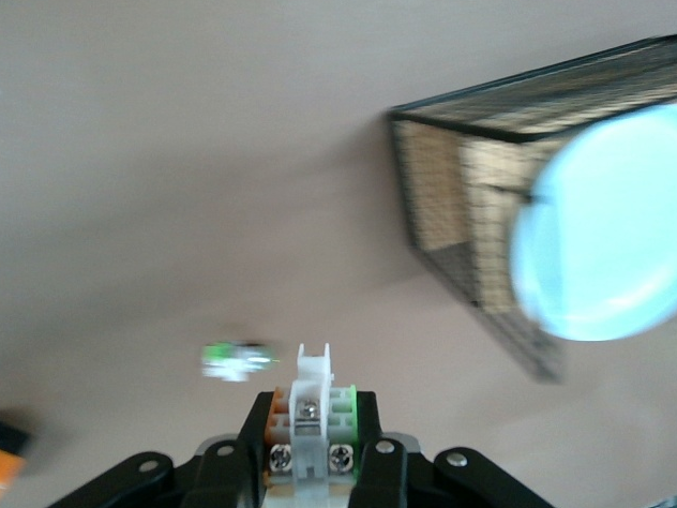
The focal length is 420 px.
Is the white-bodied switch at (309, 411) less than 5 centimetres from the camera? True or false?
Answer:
false
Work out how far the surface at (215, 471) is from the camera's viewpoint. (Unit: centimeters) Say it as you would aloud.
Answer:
eleven centimetres
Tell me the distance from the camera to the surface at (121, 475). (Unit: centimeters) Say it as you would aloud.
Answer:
ten centimetres
